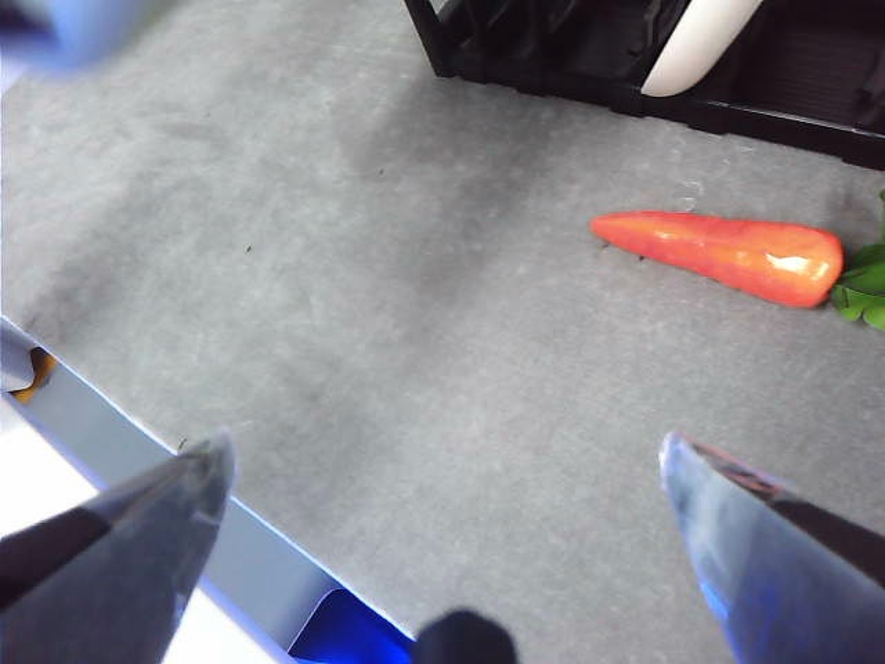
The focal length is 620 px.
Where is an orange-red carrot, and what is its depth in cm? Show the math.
Position in the image: (788, 263)
Endpoints: (593, 218), (838, 275)
Span in the image = √((838 - 593)² + (275 - 218)²) = 252 px
Real span ≈ 13.7 cm
Depth = focal length · real span / span in the image = 620 · 13.7 / 252 = 33.7 cm
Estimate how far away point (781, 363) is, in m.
0.332
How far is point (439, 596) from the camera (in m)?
0.335
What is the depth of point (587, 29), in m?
0.473
